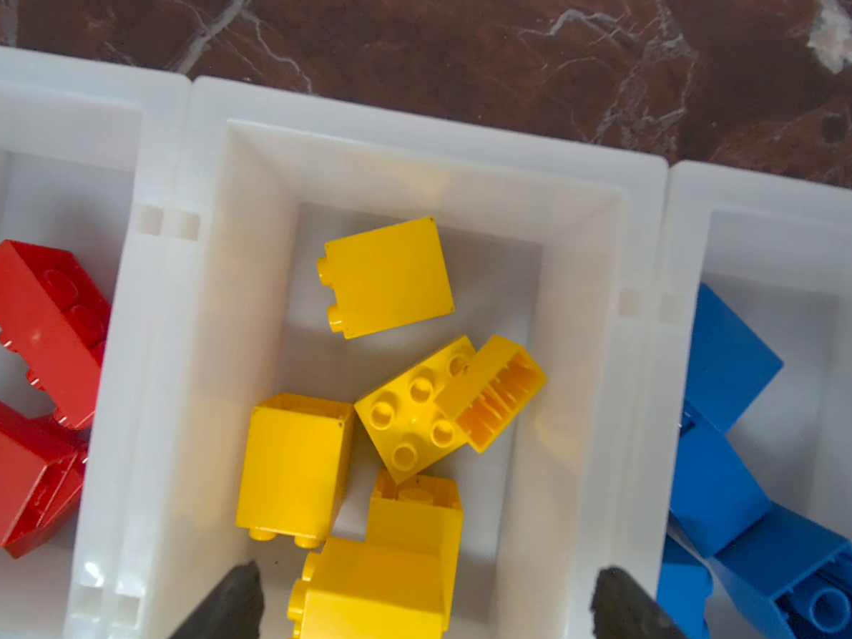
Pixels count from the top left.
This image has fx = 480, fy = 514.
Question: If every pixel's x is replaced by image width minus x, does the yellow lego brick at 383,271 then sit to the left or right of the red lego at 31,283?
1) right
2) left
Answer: 2

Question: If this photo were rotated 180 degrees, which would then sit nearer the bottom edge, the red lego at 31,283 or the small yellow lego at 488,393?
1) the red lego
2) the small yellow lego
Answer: 1

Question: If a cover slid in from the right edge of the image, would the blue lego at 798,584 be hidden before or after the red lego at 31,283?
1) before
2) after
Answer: 1

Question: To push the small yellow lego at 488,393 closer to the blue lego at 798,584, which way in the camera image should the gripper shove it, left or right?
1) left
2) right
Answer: 2

